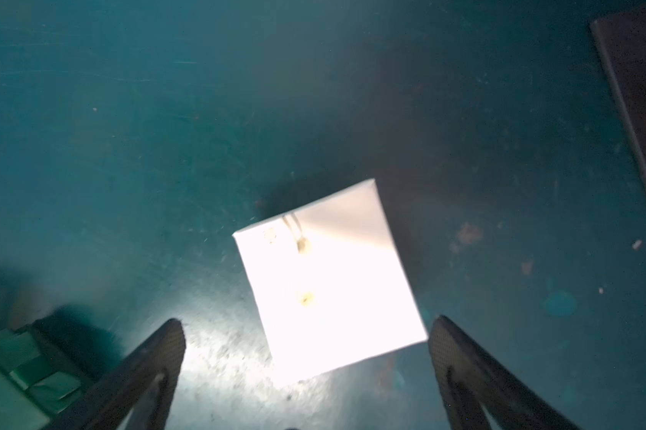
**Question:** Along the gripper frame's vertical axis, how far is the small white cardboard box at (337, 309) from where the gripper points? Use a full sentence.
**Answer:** For the arm to point straight at the small white cardboard box at (337, 309), its up/down shift in the gripper's own frame is 3.3 cm down.

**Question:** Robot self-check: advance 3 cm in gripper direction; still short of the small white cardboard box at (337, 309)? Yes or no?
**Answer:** Yes

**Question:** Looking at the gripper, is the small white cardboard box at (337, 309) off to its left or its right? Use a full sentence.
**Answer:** Measured against the claw, the small white cardboard box at (337, 309) lies right.

